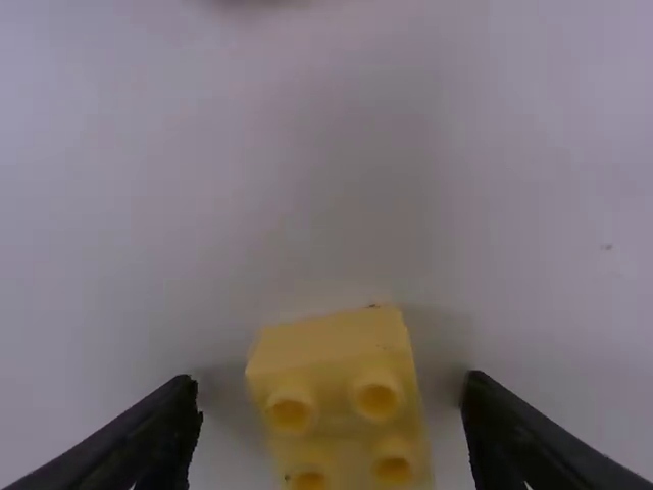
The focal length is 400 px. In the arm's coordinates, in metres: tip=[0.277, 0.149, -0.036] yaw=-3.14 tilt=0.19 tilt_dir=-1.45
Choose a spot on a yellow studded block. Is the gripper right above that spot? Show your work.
Yellow studded block: at (352, 393)
Where the gripper would land: (330, 396)
Offset right in the image ≈ 0.004 m
Offset up in the image ≈ 0.013 m
Image right, in the arm's axes = (cos(yaw), sin(yaw)) = (cos(-3.14), sin(-3.14)) = (-1.000, -0.002)
Image up, in the arm's axes = (-sin(yaw), cos(yaw)) = (0.002, -1.000)
Move = offset right × image right + offset up × image up = 0.004 × (-1.000, -0.002) + 0.013 × (0.002, -1.000) = (-0.004, -0.013) m
Goal = tip + move = (0.277, 0.149) + (-0.004, -0.013) = (0.273, 0.136) m
Length of the move = √((-0.004)² + (-0.013)²) = 0.014 m
Lined up (within 0.02 m)? 0.014 < 0.02, so yes
